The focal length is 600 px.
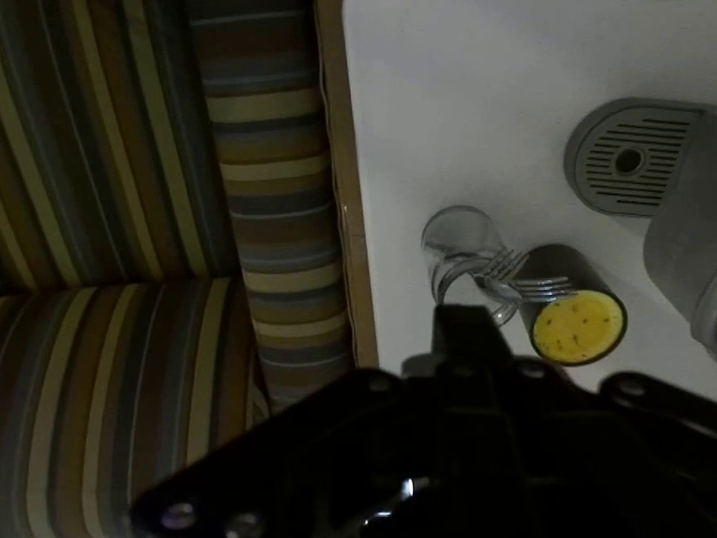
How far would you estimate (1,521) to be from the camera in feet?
2.571

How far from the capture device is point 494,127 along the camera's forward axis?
0.578 metres

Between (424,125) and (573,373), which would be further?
(573,373)

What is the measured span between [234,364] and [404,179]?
16.27 inches

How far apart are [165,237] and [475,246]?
21.72 inches

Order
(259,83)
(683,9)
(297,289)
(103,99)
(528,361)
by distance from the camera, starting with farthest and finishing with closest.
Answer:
1. (103,99)
2. (297,289)
3. (259,83)
4. (683,9)
5. (528,361)

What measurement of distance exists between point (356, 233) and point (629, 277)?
30.1cm

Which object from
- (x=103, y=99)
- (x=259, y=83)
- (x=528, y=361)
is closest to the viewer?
(x=528, y=361)

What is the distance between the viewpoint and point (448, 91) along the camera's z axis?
0.563 m

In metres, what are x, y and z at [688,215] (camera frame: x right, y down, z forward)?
(0.202, -0.032, 0.366)

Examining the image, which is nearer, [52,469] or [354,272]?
[354,272]

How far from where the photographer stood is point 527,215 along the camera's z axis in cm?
61.9

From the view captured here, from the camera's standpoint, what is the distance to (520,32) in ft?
1.763

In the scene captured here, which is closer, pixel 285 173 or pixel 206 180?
pixel 285 173

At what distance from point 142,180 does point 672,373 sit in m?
0.767

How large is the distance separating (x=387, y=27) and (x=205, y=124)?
15.84 inches

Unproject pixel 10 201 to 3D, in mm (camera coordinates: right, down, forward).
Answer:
(-531, -103, 919)

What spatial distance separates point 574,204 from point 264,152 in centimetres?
33.4

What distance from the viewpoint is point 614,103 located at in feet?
1.817

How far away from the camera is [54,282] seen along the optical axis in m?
0.987

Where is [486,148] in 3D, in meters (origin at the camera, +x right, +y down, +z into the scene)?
(0.125, -0.118, 0.587)

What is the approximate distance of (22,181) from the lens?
90.5cm

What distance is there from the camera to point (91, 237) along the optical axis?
0.947 m
